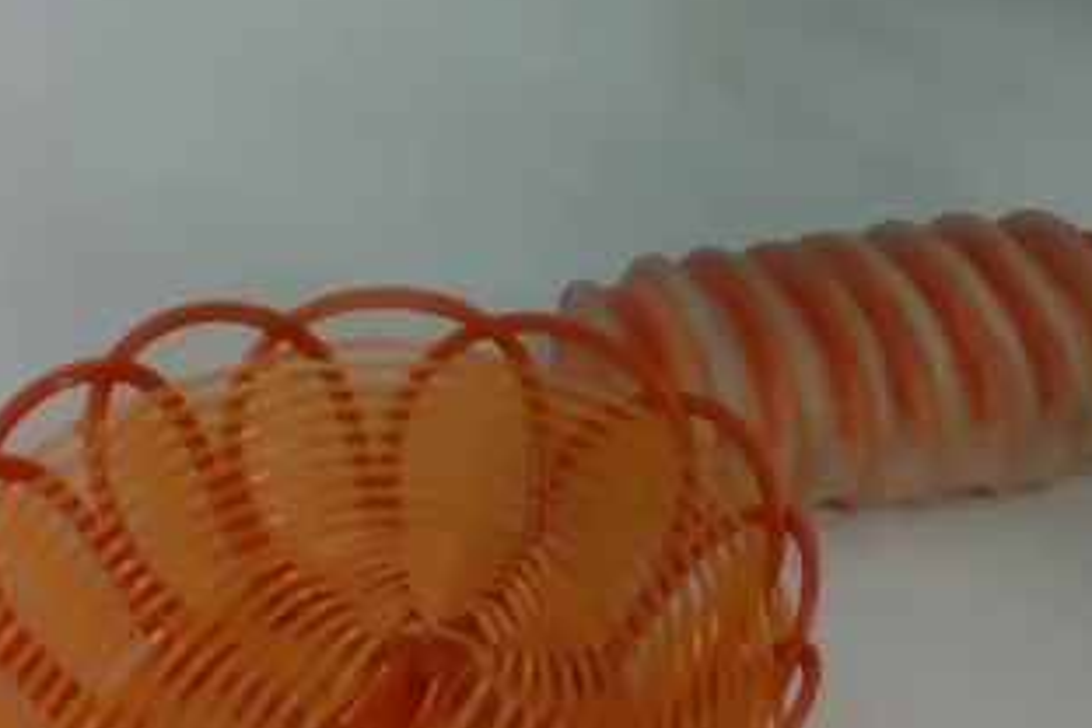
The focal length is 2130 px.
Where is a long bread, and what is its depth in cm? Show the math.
Location: (908, 348)
Edge pixels: (863, 232), (896, 507)
Size in pixels = √((896 − 863)² + (507 − 232)²) = 277 px
Real size ≈ 5.5 cm
Depth = focal length × real size / size in pixels = 2130 × 5.5 / 277 = 42.3 cm
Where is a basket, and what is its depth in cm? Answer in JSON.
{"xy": [330, 649], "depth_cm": 34.6}
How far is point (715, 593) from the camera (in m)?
0.346
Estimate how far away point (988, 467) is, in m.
0.412
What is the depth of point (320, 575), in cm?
35.9
